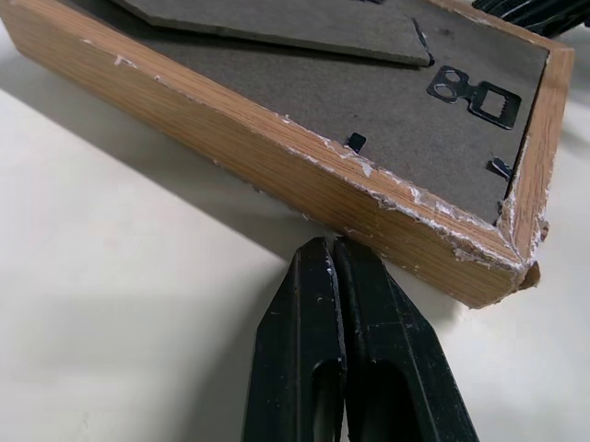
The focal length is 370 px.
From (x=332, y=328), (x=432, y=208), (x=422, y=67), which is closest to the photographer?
(x=332, y=328)

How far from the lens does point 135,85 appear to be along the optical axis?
3.96 inches

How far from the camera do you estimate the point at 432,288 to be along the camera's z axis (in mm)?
108

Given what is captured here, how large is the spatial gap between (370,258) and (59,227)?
0.278 ft

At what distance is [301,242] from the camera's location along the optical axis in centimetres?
10.8

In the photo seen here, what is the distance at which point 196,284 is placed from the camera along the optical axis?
0.315ft

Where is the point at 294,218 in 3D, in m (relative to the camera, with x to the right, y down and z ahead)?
(0.000, -0.001, 0.113)

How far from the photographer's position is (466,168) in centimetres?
9.6

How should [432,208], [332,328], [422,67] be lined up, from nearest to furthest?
[332,328] < [432,208] < [422,67]

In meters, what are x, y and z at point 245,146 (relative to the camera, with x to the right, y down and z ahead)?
(-0.013, -0.020, 0.096)

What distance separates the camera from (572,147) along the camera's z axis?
16.6cm

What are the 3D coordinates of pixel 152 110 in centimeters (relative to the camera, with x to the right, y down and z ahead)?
(-4.1, -3.2, 10.5)

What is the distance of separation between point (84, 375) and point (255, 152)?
6.6cm

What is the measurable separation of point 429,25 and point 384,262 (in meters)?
0.10

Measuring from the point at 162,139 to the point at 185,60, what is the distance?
2.9 cm

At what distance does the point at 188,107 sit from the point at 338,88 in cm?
4.4

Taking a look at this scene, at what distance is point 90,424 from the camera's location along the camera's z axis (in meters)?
0.08

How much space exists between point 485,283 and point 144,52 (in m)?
0.11

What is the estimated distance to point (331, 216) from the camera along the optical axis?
9.7 cm

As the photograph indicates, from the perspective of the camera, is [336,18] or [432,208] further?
[336,18]

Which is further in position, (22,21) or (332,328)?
(22,21)

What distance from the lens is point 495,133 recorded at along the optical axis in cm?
10.9
